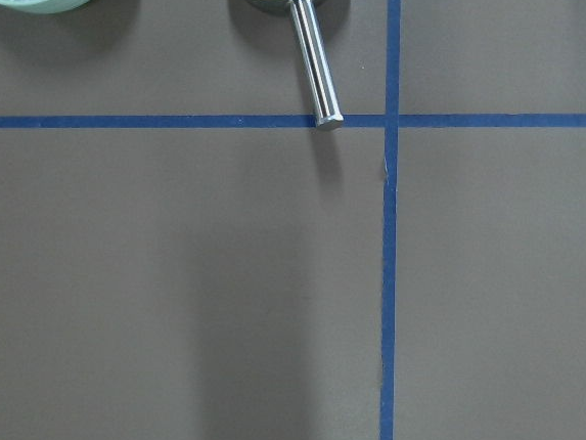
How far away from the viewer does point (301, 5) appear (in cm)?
32.3

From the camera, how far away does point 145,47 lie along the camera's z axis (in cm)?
38.4

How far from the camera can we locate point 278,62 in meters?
0.372

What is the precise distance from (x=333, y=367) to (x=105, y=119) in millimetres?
269

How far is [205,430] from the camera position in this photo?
0.372 meters

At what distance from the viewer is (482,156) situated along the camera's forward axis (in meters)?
0.353

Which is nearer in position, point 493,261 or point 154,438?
point 493,261

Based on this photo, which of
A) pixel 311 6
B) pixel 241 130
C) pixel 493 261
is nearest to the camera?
pixel 311 6

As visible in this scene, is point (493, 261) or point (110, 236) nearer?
point (493, 261)

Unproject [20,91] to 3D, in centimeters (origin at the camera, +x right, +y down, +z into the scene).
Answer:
(-22.6, -10.7, 39.6)

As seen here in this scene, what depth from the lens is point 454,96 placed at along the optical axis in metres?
0.356

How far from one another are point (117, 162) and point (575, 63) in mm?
362

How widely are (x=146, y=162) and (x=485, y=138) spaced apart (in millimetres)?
265

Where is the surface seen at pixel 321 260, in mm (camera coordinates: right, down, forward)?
(22, 31, 365)

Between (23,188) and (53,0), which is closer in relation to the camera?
(53,0)

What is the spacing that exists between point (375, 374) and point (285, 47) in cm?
26.2

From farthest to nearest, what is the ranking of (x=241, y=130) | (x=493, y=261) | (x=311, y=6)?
(x=241, y=130), (x=493, y=261), (x=311, y=6)

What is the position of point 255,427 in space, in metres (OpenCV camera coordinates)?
(-0.029, 0.160, 0.368)

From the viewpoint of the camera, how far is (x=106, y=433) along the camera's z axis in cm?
38.1

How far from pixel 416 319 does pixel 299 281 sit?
0.093 meters

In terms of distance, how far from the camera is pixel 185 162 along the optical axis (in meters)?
0.379

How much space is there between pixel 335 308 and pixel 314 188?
94 mm

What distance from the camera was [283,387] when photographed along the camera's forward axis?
1.201ft
